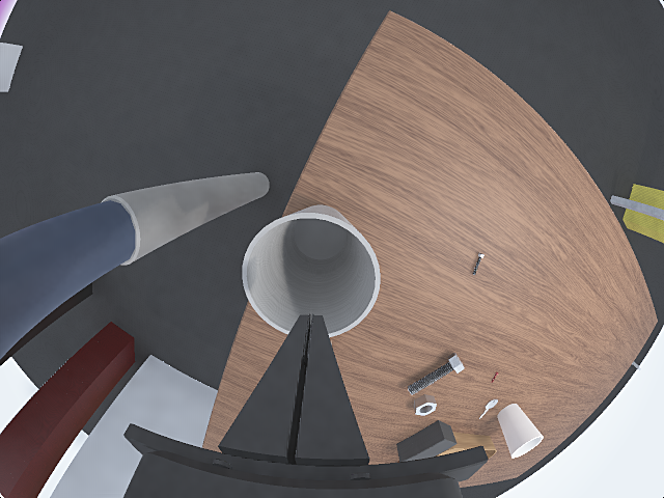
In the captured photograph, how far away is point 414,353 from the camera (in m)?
0.306

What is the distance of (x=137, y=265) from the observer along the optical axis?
0.957 meters

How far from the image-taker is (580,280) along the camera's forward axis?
0.900ft

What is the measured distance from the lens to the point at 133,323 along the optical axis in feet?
3.498

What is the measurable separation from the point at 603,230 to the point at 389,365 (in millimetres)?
408

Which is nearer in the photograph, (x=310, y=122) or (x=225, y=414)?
(x=225, y=414)

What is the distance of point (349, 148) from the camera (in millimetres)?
231

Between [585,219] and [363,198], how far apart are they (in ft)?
1.111

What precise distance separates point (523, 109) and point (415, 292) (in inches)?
9.97

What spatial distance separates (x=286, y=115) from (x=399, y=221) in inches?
27.80

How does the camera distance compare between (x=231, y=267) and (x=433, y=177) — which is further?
(x=231, y=267)

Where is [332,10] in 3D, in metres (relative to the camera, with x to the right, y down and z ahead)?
(0.002, -0.850, 0.643)

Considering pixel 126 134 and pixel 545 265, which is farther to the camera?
pixel 126 134

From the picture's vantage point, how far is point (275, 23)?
659mm

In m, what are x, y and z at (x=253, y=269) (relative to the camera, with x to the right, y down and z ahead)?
(-0.050, 0.013, 0.160)

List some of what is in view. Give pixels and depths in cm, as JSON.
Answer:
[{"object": "bolt", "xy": [477, 264], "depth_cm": 26.1}, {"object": "block", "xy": [426, 442], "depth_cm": 33.7}, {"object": "cup", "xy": [311, 271], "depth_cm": 23.9}, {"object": "nut", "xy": [422, 402], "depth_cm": 32.3}, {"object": "key", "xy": [489, 406], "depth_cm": 35.1}]

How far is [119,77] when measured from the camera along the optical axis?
683mm

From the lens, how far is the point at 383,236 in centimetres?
25.8
